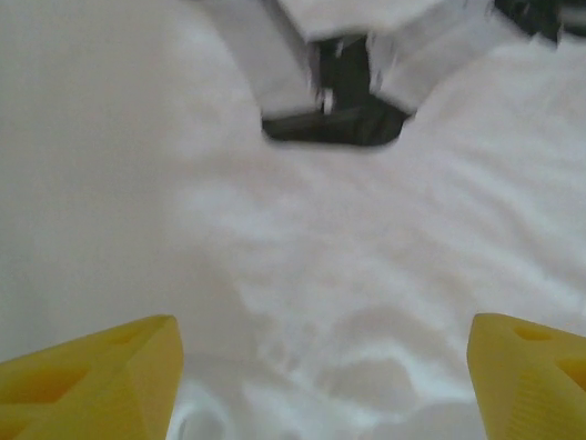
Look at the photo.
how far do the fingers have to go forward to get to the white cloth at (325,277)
About 0.102 m, forward only.
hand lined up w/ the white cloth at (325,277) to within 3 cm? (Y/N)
N
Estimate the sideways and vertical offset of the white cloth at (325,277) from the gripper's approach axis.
You'd move 0.001 m to the right and 0.066 m down.
